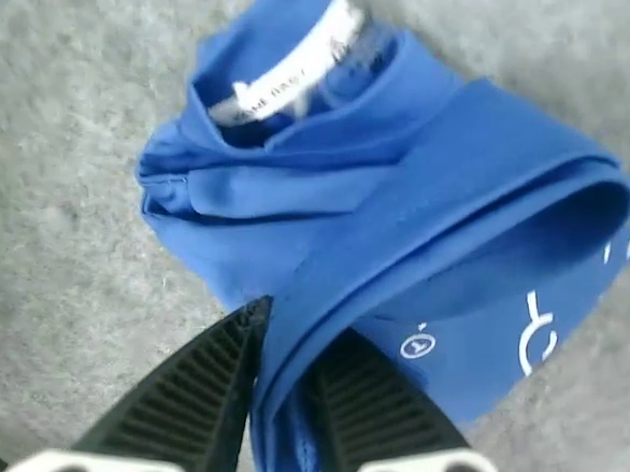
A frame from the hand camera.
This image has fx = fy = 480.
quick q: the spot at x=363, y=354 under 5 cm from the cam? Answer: nope
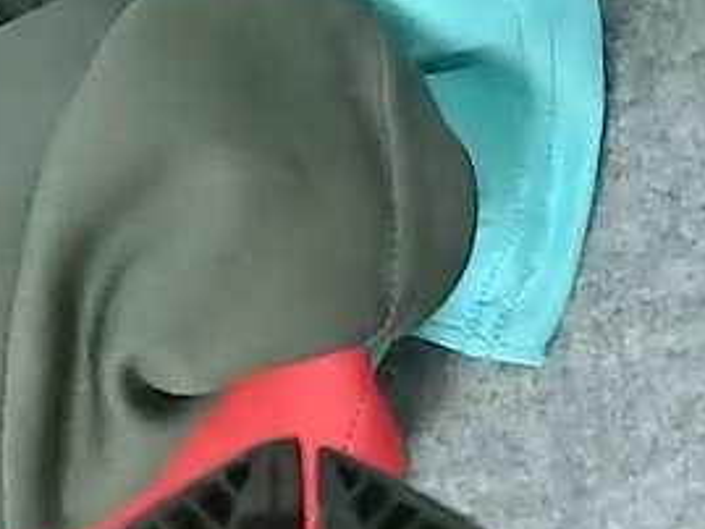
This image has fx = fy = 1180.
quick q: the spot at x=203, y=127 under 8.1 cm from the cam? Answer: nope
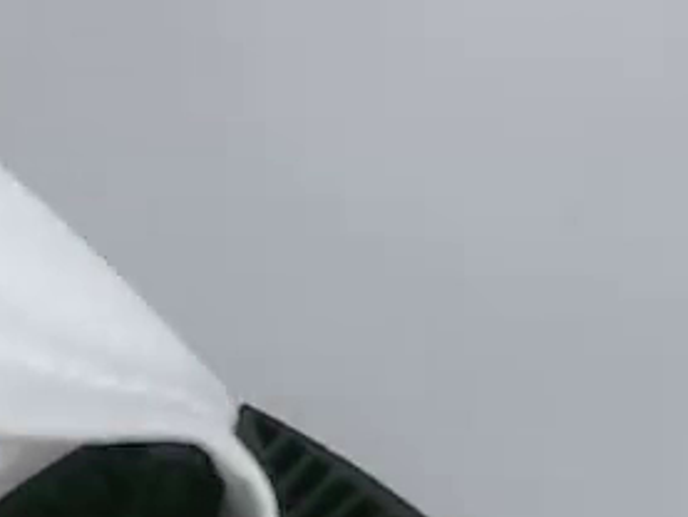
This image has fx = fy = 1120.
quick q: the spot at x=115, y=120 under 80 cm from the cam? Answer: yep
